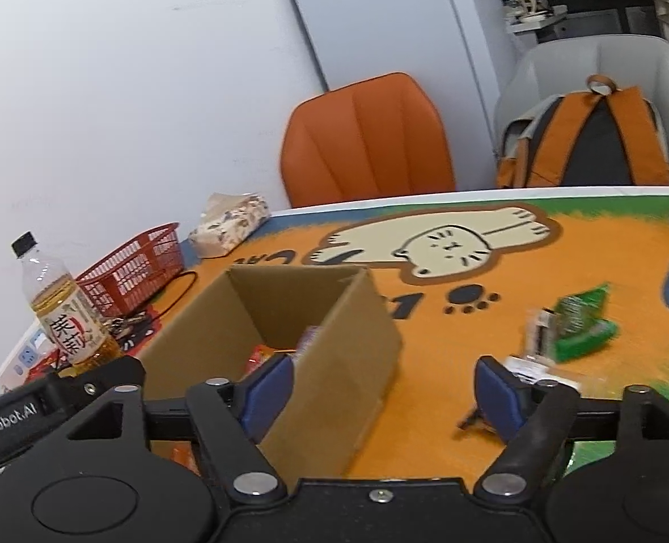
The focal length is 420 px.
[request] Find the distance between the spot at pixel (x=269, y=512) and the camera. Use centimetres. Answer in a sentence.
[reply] Seen from the camera, the spot at pixel (x=269, y=512) lies at a depth of 5.4 cm.
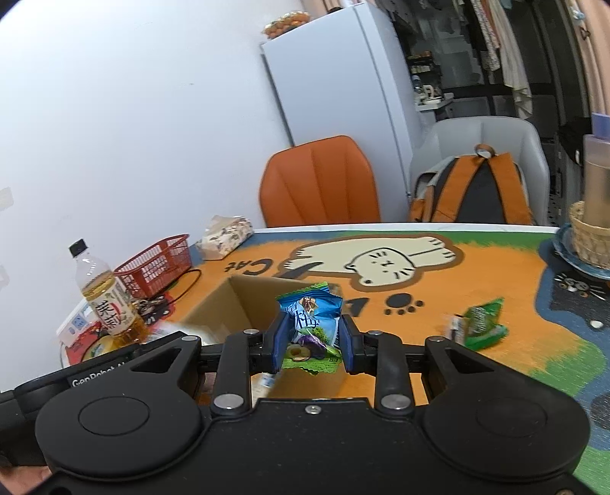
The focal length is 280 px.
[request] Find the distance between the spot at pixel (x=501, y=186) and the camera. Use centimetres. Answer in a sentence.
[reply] Seen from the camera, the spot at pixel (x=501, y=186) lies at a depth of 60.9 cm.
